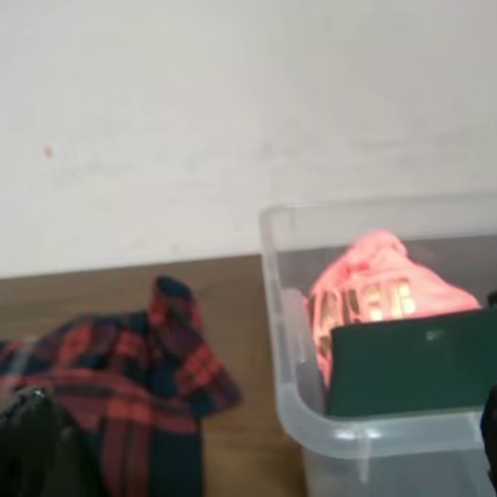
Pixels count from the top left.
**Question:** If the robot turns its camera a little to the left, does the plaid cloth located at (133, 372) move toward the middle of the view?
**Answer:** Yes

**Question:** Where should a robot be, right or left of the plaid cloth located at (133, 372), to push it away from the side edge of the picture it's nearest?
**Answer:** Left

